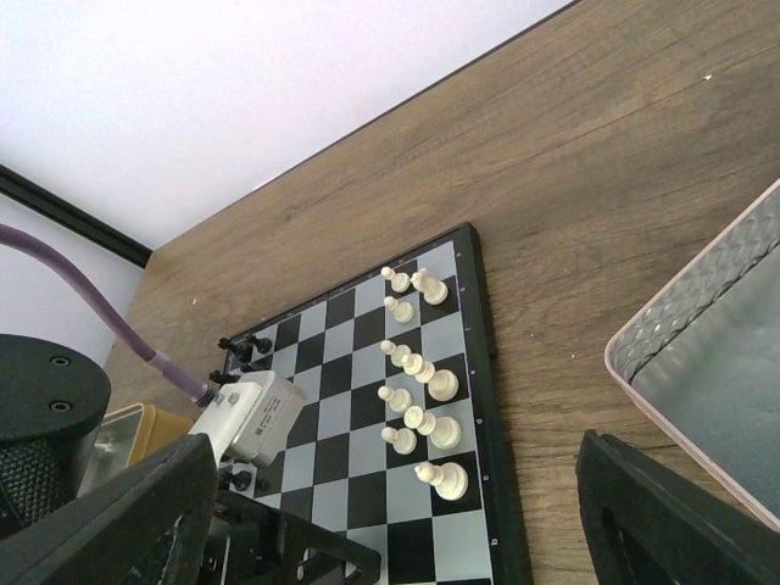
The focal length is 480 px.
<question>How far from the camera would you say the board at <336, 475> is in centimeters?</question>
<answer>32.2</answer>
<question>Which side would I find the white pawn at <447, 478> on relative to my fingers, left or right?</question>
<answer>right</answer>
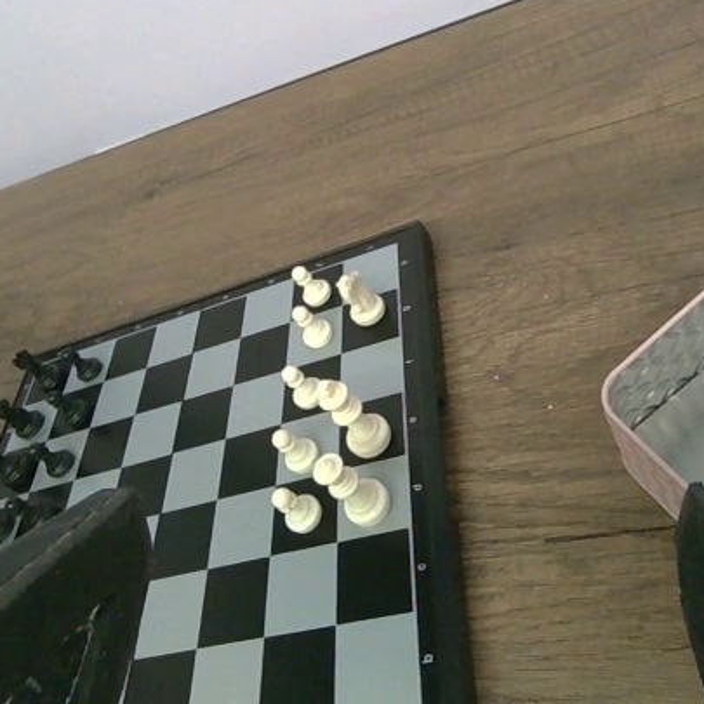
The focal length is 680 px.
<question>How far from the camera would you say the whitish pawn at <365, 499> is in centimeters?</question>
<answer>26.8</answer>
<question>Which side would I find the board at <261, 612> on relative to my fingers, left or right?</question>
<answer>left</answer>
